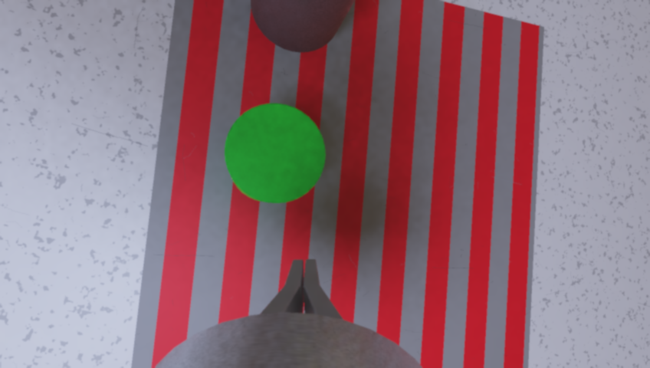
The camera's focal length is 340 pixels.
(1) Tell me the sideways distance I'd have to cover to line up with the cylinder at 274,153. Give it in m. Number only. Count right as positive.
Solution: -0.020
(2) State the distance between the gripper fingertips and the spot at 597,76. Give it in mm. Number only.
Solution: 378
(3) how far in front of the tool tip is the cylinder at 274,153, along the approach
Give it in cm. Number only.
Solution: 6.4
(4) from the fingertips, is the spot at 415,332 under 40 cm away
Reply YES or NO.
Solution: YES
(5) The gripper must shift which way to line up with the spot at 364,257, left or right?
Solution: right
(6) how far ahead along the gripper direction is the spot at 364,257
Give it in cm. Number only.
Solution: 11.0
